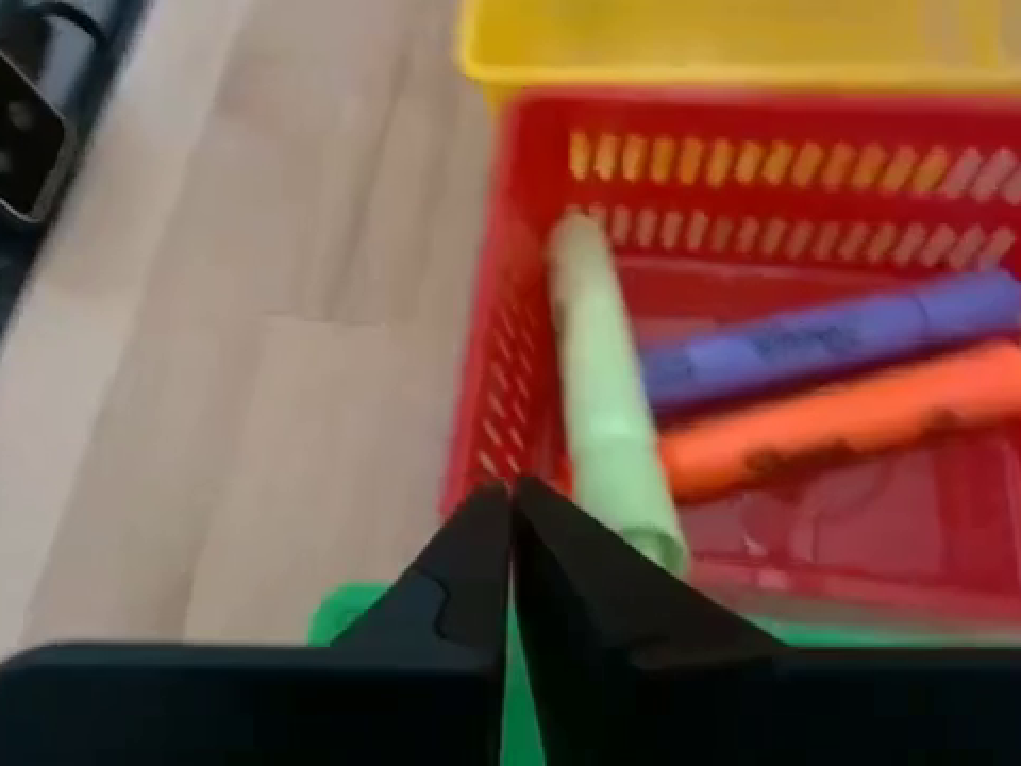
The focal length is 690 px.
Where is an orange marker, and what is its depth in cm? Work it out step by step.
Position in the image: (847, 422)
Edge pixels: (842, 385), (860, 455)
Size in the image = √((860 - 842)² + (455 - 385)²) = 72 px
Physical size ≈ 1.8 cm
Depth = focal length · physical size / size in the image = 690 · 1.8 / 72 = 17.2 cm
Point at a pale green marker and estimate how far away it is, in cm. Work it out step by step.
Position in the image: (607, 405)
Edge pixels: (564, 409), (645, 388)
Size in the image = √((645 - 564)² + (409 - 388)²) = 84 px
Physical size ≈ 1.7 cm
Depth = focal length · physical size / size in the image = 690 · 1.7 / 84 = 14.0 cm
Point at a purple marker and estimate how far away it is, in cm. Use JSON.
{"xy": [826, 339], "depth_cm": 17.5}
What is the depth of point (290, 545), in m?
0.189
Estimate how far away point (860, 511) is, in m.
0.172
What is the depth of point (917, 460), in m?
0.175
